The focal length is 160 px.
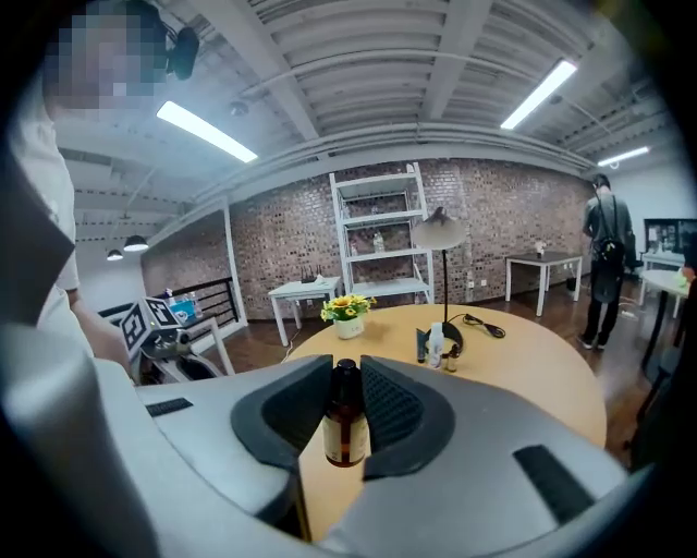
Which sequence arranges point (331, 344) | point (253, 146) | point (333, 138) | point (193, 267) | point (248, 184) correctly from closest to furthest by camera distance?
1. point (331, 344)
2. point (333, 138)
3. point (253, 146)
4. point (248, 184)
5. point (193, 267)

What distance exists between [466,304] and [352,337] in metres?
2.543

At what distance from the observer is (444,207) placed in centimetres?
218.1

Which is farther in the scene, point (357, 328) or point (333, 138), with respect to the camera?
point (333, 138)

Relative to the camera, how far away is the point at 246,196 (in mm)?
2627

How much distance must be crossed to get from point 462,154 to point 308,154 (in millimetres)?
2420

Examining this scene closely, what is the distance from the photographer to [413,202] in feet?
7.364

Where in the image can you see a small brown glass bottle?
(346,422)

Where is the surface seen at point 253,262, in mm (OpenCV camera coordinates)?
(-1692, -200, 2800)

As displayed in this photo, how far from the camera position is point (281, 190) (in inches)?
99.66

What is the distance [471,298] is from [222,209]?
486.7 cm

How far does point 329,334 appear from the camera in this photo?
2.423 feet

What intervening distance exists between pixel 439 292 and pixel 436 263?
0.466 metres

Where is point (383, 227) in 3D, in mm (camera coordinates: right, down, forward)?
(573, -679, 2355)

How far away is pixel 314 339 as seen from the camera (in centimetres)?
70.4

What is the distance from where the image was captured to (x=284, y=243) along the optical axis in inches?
104.31

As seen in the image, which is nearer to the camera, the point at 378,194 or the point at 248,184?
the point at 378,194

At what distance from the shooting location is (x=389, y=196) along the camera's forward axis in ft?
7.454
